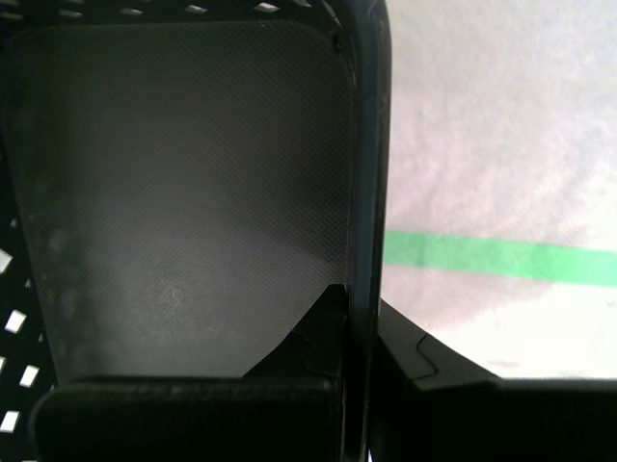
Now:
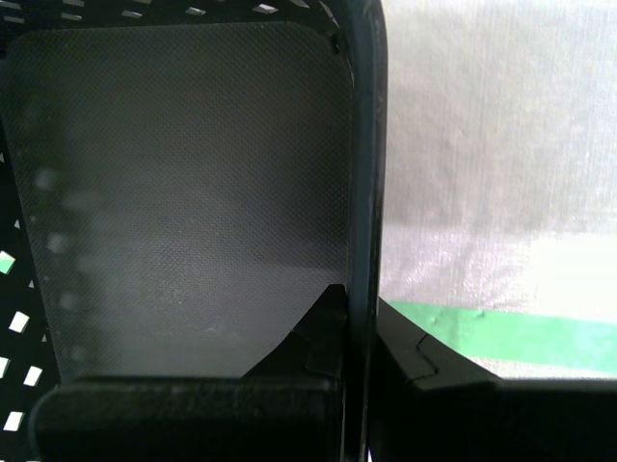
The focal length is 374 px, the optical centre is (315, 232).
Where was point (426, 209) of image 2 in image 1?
[405, 161]
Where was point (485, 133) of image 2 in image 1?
[448, 106]
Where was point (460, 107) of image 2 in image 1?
[431, 86]
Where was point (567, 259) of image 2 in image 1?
[501, 197]
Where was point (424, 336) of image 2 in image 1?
on the gripper
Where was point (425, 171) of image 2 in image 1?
[405, 133]
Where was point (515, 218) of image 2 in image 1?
[467, 167]
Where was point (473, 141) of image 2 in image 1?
[439, 112]
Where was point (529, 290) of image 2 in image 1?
[475, 219]
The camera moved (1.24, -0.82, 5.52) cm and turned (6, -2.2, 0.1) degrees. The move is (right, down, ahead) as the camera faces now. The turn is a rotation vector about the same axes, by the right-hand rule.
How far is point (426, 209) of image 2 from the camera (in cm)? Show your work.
Match in image 1: (405, 161)
Lens distortion: small
With the camera's turn undone = (405, 161) rotated by (-6, 2.2, -0.1) degrees = (419, 200)
Shift in y = 200 - 209 = -9 px, too small to triangulate
Estimated depth: about 14.1 cm
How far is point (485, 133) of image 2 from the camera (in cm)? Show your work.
Match in image 1: (448, 106)
Lens distortion: small
With the camera's turn undone = (448, 106) rotated by (-6, 2.2, -0.1) degrees = (460, 147)
Shift in x = 460 - 485 = -25 px
Pixels from centre = 460 - 315 = 145 px
Depth = (focal length * move right - pixels from centre * move ahead) / shift = (374 * 1.24 - 145 * 5.52) / (-25) = (463.76 - 800.4) / (-25) = -336.64 / (-25) = 13.5 cm
